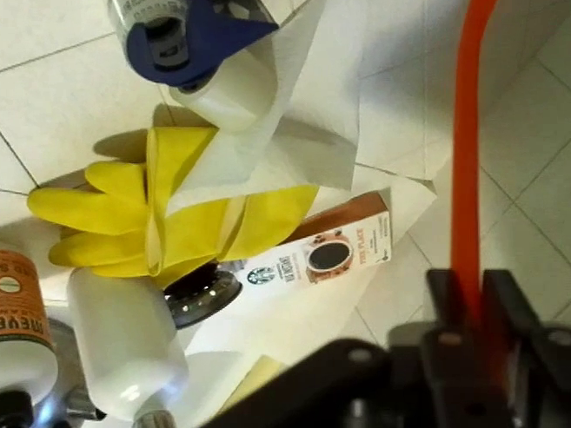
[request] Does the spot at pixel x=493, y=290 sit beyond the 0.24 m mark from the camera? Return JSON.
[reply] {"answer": false}
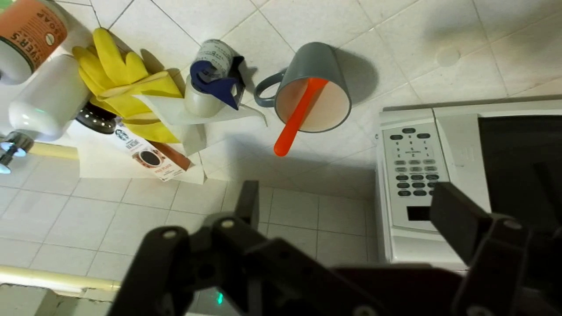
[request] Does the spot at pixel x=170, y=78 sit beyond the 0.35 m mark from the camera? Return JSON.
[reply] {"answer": true}
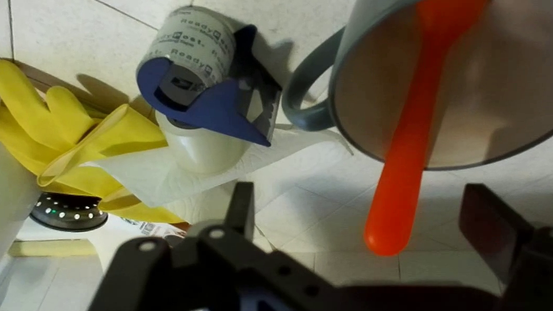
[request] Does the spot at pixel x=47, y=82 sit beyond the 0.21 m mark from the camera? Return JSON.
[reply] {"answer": true}
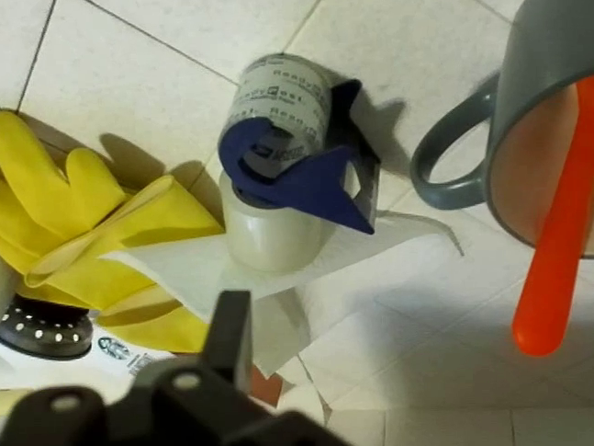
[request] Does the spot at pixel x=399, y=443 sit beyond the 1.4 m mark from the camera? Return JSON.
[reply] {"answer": false}
